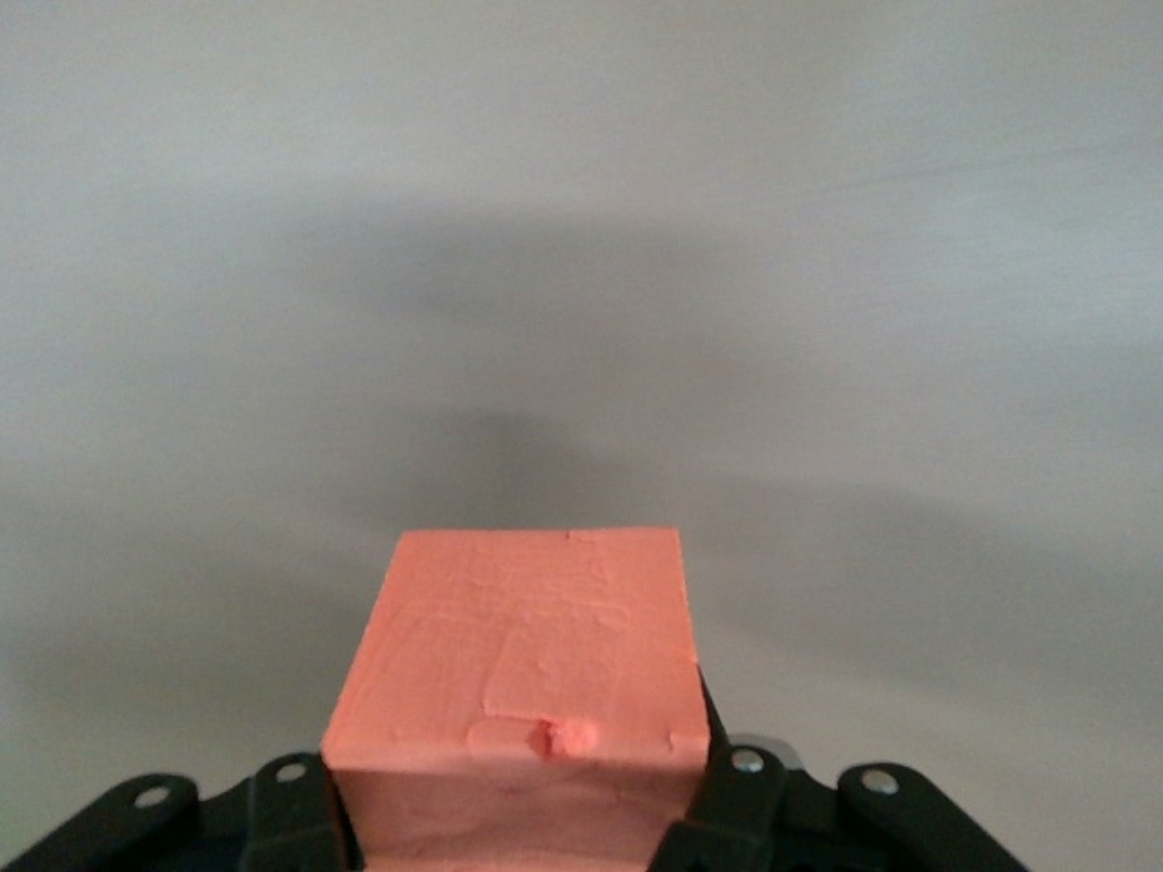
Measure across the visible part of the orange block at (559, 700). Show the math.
Physical size ~ 6.2 cm
Opposite edges: (340, 700), (702, 700)
Apparent size = 702 - 340 = 362 px
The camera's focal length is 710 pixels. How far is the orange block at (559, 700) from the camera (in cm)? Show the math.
Distance = focal length * physical size / apparent size = 710 * 6.2 / 362 = 12.2 cm
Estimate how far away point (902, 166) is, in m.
0.235
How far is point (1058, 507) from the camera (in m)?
0.248
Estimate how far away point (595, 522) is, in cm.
29.2
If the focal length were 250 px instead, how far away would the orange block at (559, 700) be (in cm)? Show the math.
Distance = focal length * physical size / apparent size = 250 * 6.2 / 362 = 4.3 cm
